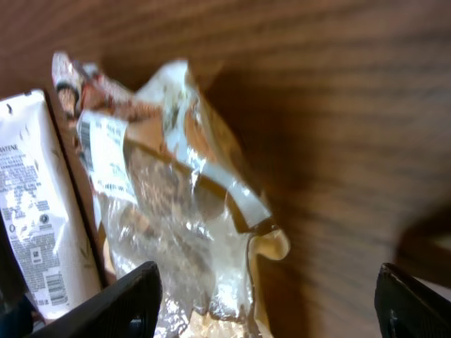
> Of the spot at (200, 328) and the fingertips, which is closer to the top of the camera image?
The fingertips
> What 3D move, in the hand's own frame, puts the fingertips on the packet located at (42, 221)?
Left 190 mm / down 76 mm / forward 140 mm
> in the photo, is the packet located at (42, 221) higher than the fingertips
Yes
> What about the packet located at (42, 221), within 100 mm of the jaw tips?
No
